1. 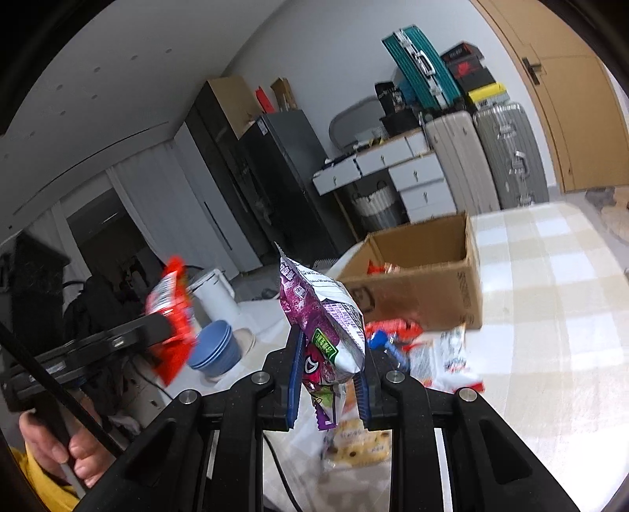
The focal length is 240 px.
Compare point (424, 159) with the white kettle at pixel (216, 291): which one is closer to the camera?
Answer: The white kettle at pixel (216, 291)
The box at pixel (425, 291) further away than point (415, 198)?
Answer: No
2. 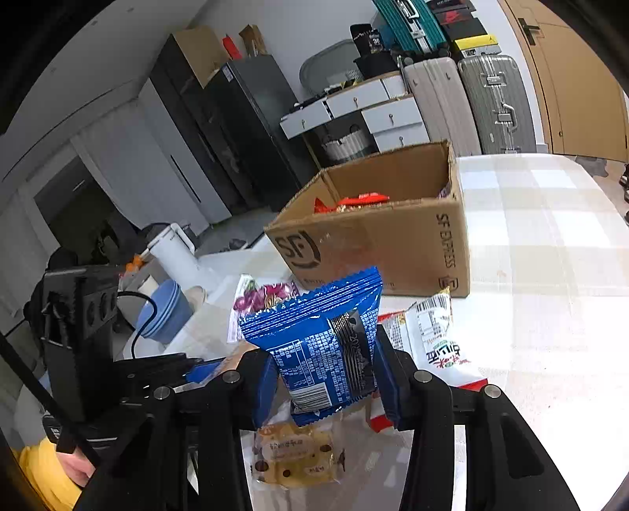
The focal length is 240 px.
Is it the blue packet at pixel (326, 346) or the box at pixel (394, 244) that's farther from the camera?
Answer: The box
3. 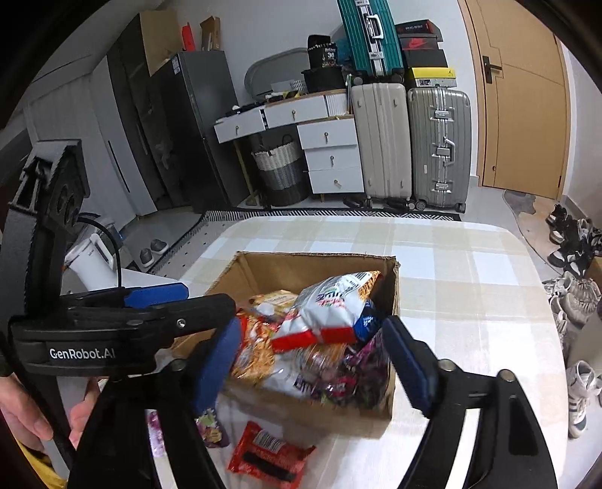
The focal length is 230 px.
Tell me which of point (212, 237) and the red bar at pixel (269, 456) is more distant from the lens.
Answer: Point (212, 237)
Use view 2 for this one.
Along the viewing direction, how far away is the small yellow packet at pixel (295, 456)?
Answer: Roughly 0.15 m
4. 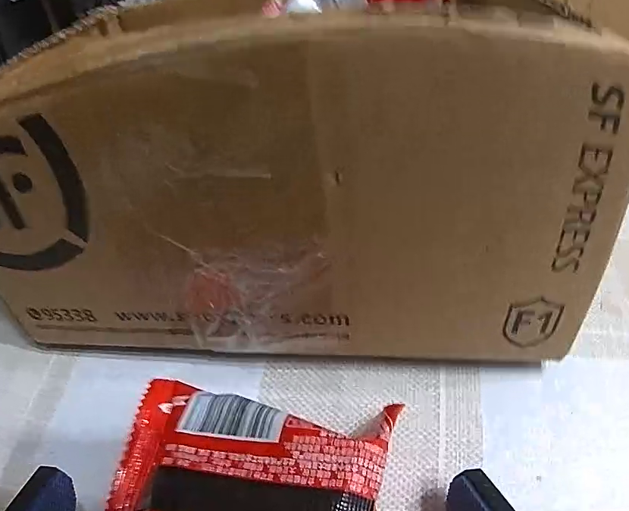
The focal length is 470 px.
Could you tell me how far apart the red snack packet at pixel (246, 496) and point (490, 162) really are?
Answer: Roughly 0.10 m
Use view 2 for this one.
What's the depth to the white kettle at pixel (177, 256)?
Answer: Roughly 0.89 m
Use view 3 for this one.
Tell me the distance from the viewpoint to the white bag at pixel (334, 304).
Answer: Roughly 0.18 m
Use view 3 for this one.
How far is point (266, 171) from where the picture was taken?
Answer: Roughly 1.60 m
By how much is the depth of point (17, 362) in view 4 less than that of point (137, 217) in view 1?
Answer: 2.51 m
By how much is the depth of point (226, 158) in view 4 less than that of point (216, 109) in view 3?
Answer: 1.43 m
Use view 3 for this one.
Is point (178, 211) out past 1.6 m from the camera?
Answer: Yes
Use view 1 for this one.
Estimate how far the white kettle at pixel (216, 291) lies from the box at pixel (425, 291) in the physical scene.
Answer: Roughly 0.98 m
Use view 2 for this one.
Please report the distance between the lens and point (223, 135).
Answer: Roughly 2.02 m
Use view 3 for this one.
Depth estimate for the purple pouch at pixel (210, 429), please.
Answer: Roughly 0.19 m
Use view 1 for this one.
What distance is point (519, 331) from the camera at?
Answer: Roughly 0.22 m
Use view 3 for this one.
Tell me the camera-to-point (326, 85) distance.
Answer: Roughly 1.11 m
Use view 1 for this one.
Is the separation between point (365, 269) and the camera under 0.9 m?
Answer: Yes
